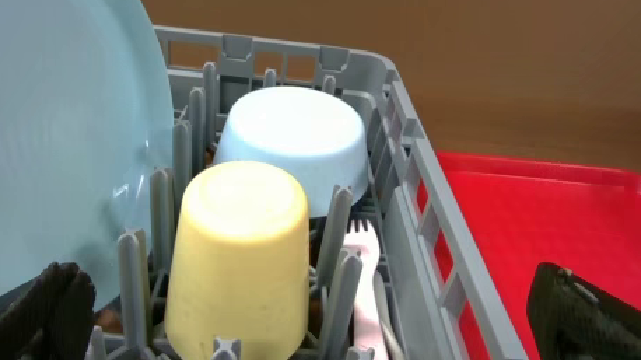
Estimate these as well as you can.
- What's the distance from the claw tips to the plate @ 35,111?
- 193 mm
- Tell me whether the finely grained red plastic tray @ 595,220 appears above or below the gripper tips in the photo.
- above
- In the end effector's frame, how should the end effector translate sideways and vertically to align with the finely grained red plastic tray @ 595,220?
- 260 mm right / 188 mm down
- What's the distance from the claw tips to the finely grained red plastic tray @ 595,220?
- 416 mm
